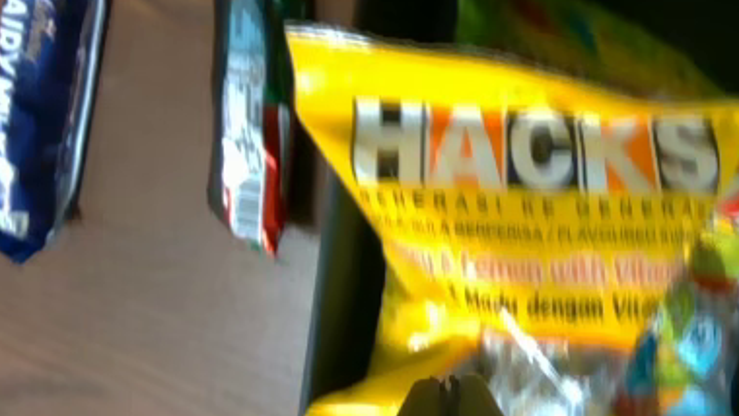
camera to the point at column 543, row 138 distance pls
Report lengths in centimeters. It's about 14.6 cm away.
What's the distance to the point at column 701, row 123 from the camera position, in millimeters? Close to 144 mm.
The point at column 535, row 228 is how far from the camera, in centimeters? 14.9 cm, roughly.
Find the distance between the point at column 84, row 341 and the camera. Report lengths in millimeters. I'd say 320 mm.
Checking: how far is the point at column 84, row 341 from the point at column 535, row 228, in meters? I get 0.252 m.
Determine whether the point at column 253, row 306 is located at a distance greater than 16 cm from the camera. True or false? true
